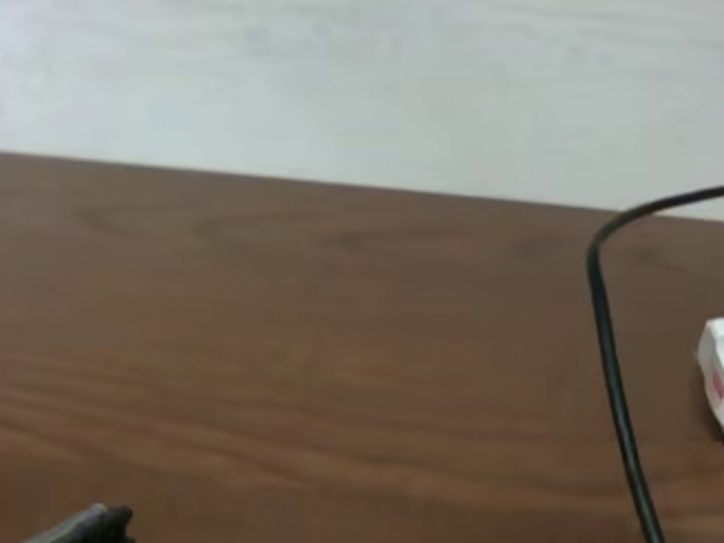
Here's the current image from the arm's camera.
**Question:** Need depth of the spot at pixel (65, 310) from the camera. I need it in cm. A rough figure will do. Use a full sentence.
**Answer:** The camera sees the spot at pixel (65, 310) at a depth of 46 centimetres.

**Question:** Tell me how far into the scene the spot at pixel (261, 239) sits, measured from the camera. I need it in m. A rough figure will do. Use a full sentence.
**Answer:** The estimated depth of the spot at pixel (261, 239) from the camera is 0.54 metres.

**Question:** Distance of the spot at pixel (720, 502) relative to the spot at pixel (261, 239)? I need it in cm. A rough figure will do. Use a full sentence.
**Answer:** The actual distance between the spot at pixel (261, 239) and the spot at pixel (720, 502) is close to 36 centimetres.

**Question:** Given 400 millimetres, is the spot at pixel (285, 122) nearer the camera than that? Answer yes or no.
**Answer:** No

